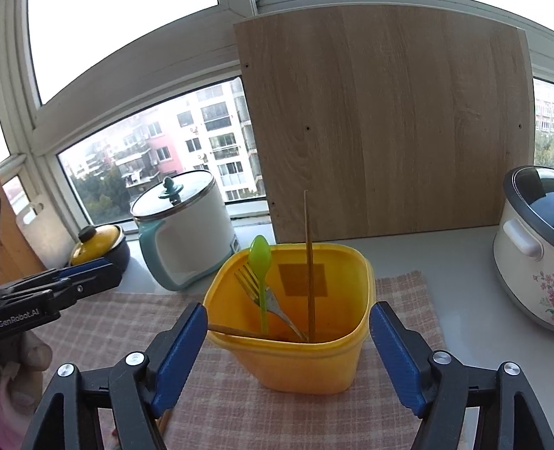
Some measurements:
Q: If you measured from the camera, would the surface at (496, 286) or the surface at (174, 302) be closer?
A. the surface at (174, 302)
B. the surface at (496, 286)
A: B
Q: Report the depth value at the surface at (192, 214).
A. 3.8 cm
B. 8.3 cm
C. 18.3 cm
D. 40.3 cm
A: D
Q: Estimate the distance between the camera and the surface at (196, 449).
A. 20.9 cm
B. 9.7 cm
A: A
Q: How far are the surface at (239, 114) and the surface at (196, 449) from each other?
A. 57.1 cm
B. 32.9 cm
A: A
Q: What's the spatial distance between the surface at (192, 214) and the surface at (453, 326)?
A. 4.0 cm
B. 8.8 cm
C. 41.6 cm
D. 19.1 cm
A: C
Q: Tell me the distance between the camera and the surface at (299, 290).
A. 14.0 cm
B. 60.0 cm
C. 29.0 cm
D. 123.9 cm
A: C
